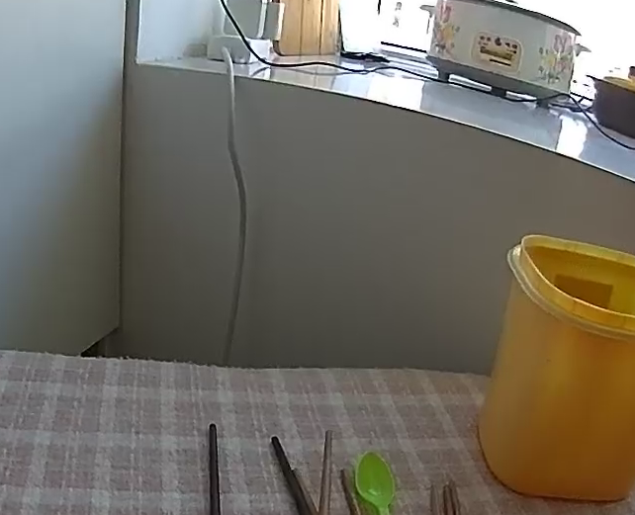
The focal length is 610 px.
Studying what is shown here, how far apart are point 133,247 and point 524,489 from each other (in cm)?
50.0

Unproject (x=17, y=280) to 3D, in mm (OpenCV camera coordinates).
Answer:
(-274, 14, 514)

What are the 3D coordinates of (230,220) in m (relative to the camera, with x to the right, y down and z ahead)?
(-0.089, -0.039, 0.630)

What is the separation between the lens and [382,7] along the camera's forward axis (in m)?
1.264

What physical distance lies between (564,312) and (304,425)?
17.6cm

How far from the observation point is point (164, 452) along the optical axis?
32.6 cm

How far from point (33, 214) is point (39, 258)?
1.82 inches

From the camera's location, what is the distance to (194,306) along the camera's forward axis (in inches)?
26.50

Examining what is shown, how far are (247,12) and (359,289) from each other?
1.299ft

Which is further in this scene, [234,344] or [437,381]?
[234,344]

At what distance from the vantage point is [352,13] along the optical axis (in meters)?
1.269

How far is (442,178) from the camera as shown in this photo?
1.792 feet

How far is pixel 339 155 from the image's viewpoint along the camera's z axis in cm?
57.3

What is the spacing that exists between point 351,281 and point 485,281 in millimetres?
131

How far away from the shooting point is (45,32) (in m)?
0.480

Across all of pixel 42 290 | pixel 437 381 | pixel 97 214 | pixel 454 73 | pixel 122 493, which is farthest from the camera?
pixel 454 73

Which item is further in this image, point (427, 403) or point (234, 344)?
point (234, 344)

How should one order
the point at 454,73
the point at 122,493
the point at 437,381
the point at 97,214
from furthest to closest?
the point at 454,73
the point at 97,214
the point at 437,381
the point at 122,493

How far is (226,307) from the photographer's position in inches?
25.96

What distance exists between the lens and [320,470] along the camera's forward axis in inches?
13.37

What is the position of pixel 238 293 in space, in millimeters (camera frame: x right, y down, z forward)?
(-84, 38, 650)

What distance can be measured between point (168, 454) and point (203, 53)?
545 mm

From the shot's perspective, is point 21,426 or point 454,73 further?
point 454,73
